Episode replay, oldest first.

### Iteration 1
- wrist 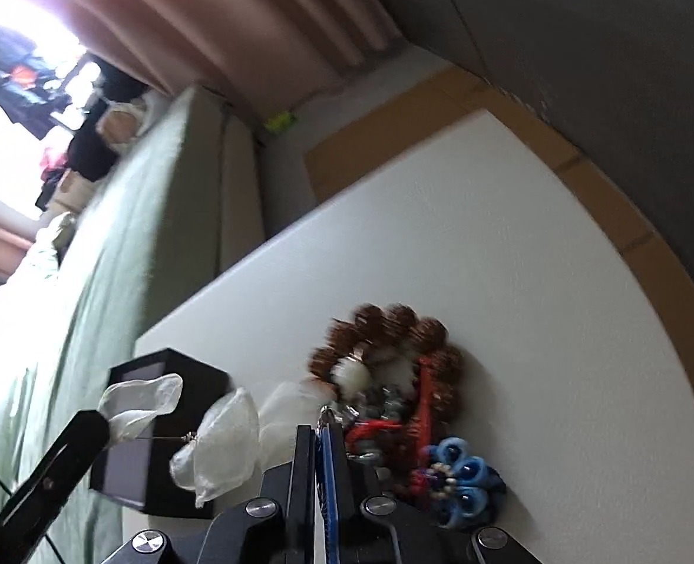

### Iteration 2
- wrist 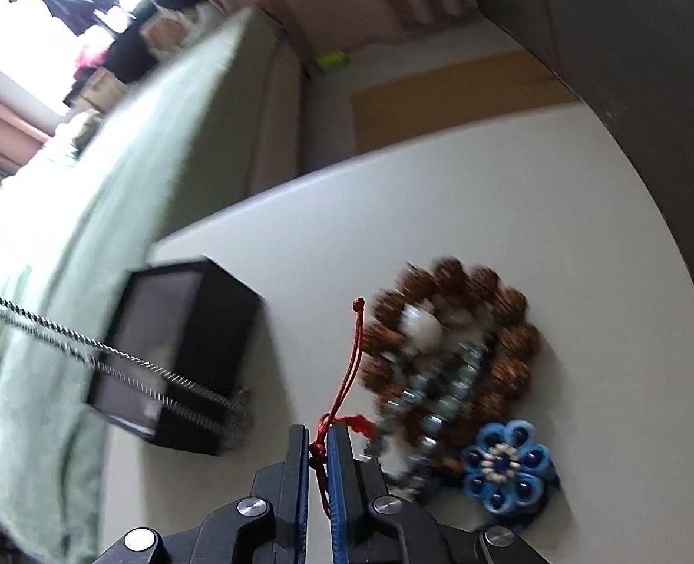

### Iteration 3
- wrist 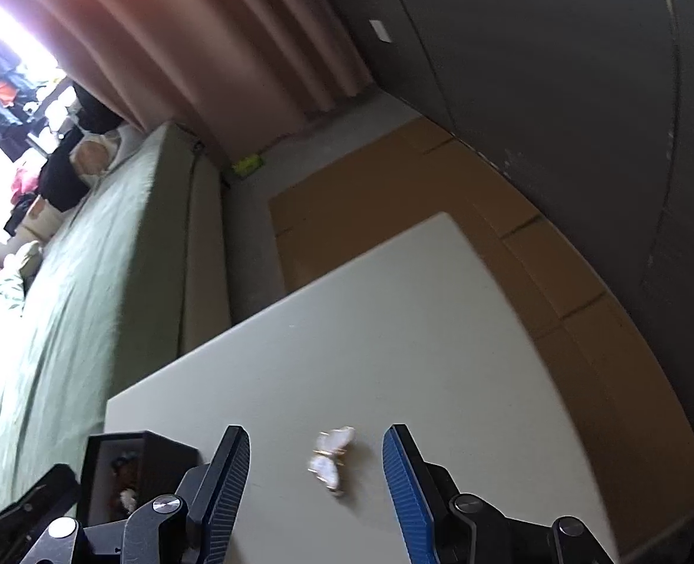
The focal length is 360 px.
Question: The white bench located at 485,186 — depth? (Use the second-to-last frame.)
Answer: 210 millimeters.

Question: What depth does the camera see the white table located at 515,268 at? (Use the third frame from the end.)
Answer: 178 millimeters.

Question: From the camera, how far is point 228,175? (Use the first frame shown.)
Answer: 965 millimeters.

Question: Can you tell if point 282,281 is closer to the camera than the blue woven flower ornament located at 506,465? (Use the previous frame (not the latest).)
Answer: Nope.

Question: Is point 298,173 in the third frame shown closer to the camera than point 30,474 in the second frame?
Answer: Nope.

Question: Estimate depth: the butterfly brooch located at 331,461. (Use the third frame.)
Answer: 210 millimeters.

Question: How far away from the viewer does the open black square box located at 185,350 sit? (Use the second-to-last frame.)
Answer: 184 millimeters.

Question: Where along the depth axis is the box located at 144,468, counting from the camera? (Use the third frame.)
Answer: 205 millimeters.

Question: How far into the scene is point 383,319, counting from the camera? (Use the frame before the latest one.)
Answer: 176 millimeters.

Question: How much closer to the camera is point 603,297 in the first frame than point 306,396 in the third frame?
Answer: 108 millimeters.

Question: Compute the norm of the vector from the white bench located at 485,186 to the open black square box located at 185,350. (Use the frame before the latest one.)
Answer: 202 millimeters.

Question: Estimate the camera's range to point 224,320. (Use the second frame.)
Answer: 215 millimeters.

